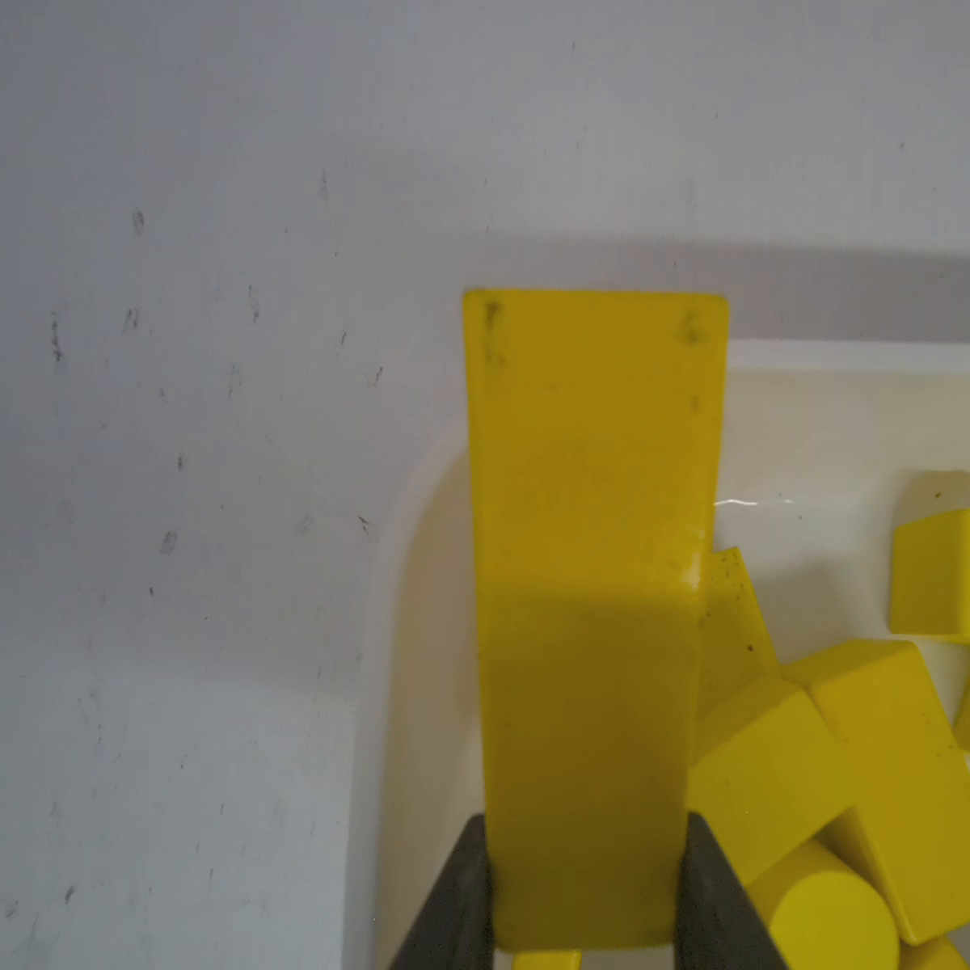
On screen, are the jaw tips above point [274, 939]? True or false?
true
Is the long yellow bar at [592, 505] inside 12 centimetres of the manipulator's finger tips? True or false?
true
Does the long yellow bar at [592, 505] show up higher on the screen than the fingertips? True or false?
true
